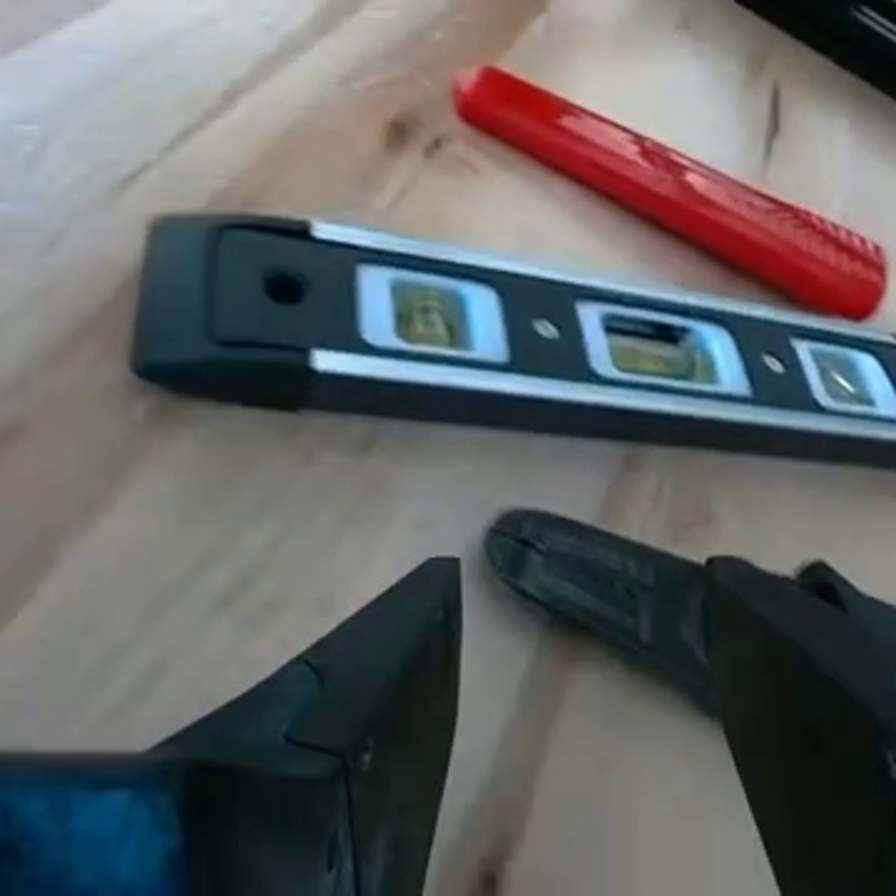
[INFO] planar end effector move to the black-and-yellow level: left: 0.0 in, then up: 0.7 in
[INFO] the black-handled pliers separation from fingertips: 2.0 in
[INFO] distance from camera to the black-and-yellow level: 7.2 in
